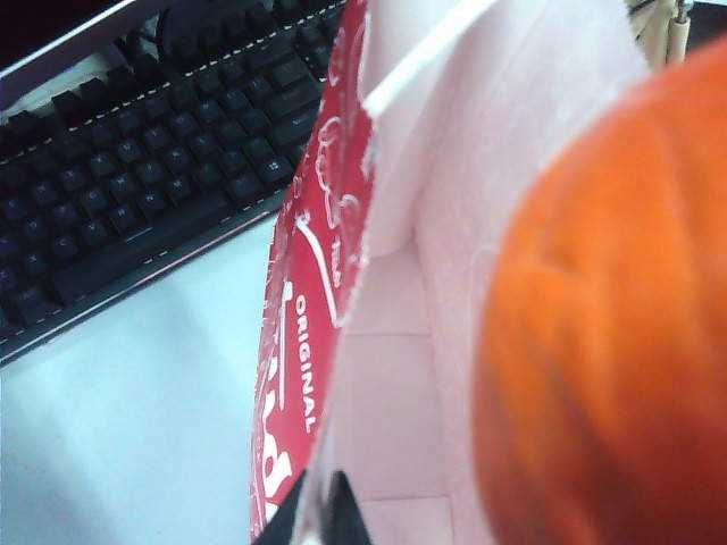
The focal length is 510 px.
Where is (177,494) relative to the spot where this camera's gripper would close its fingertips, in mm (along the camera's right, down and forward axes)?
(-109, 96, 220)

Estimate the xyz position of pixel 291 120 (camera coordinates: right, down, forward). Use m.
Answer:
(-0.058, -0.109, 0.367)

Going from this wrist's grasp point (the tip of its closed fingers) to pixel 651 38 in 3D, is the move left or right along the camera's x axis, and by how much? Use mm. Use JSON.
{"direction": "right", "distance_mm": 190}

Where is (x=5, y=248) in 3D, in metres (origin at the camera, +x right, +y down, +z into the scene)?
(-0.228, -0.016, 0.321)

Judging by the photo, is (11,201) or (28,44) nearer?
(28,44)

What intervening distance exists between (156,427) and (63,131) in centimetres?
20.6

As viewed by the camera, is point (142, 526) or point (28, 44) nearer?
point (28, 44)

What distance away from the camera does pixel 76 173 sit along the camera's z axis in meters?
0.339

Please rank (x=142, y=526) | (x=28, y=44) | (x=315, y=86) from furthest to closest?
(x=315, y=86) > (x=142, y=526) > (x=28, y=44)

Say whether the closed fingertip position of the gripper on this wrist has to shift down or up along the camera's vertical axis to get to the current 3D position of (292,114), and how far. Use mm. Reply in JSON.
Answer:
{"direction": "up", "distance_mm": 152}

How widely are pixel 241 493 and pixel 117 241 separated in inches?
6.97

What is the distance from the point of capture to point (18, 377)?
0.329 meters

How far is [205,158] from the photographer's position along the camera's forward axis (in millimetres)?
353

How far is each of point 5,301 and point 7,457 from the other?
0.095m

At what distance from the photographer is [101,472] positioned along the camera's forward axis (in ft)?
1.033

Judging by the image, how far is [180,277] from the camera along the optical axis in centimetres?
35.8

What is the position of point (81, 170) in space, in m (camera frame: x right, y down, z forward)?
(-0.192, -0.068, 0.340)

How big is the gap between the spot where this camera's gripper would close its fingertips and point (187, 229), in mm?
280

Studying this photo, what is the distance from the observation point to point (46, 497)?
308 mm

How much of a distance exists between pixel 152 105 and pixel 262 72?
0.263 feet

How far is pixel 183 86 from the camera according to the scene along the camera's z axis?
36.5cm

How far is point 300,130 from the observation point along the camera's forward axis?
1.202 ft

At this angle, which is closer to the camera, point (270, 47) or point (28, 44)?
point (28, 44)

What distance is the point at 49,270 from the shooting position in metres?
0.322

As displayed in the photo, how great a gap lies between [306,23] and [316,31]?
1.1 cm

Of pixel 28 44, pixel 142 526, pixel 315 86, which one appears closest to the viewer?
pixel 28 44

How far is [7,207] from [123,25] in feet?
0.492
